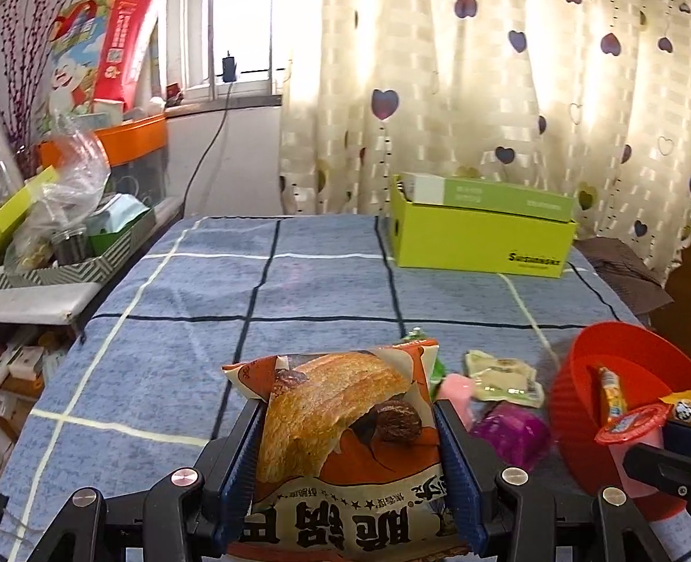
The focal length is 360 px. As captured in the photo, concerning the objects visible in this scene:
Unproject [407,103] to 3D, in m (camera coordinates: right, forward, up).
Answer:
(0.121, 0.638, 0.353)

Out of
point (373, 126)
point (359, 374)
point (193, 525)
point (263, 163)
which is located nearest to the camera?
point (193, 525)

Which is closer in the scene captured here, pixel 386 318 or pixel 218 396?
pixel 218 396

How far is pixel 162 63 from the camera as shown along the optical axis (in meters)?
0.665

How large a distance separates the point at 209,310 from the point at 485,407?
30.8cm

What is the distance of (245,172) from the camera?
0.800 meters

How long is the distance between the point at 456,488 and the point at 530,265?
48.4cm

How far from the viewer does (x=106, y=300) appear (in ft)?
1.313

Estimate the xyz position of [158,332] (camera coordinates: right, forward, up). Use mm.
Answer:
(-206, 351, -52)

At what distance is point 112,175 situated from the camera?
0.576 m

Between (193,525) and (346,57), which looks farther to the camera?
(346,57)

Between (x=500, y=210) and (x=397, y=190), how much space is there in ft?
0.503

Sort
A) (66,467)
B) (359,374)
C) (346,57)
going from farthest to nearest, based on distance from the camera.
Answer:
(346,57)
(66,467)
(359,374)

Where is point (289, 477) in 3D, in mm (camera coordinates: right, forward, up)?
(-15, 85, -53)

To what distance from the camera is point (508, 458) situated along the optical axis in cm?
22.1

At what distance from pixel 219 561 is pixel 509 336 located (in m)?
0.357

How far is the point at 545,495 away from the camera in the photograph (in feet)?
0.202

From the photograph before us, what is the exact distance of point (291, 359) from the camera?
0.353ft

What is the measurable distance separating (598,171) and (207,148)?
3.204ft

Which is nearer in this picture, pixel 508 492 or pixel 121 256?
pixel 508 492

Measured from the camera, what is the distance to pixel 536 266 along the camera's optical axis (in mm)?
486

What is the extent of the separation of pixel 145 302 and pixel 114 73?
512 mm

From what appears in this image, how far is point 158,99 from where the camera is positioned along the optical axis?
2.121 ft
